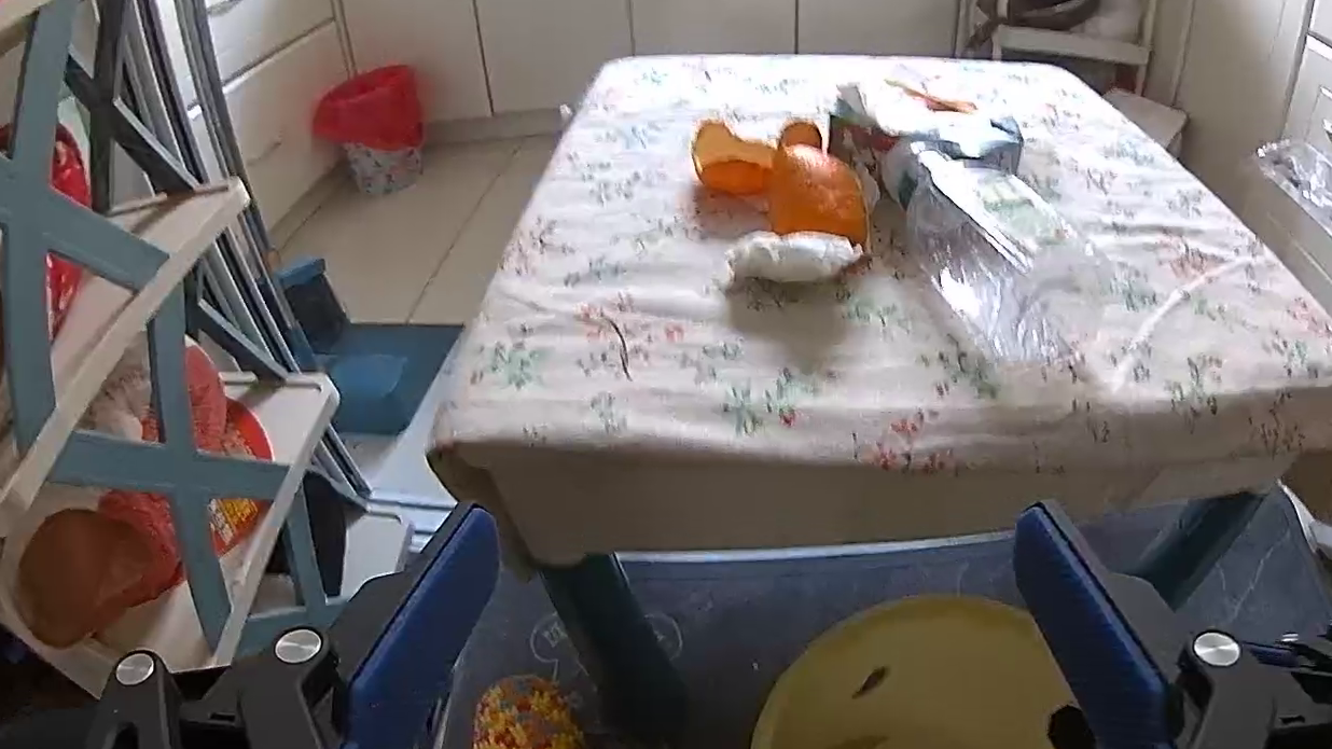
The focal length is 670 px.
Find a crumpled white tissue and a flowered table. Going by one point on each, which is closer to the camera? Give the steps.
Crumpled white tissue: pixel (788, 260), depth ≈ 31.1 cm
Flowered table: pixel (864, 400), depth ≈ 26.8 cm
Compare the depths: 26.8 < 31.1
Answer: flowered table
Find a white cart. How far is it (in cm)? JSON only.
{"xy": [1074, 45], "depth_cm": 112.3}
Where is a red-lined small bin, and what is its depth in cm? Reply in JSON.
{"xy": [374, 123], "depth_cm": 124.7}
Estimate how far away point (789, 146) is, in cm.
37.0
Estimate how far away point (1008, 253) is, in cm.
26.0
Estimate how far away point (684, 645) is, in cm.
60.1
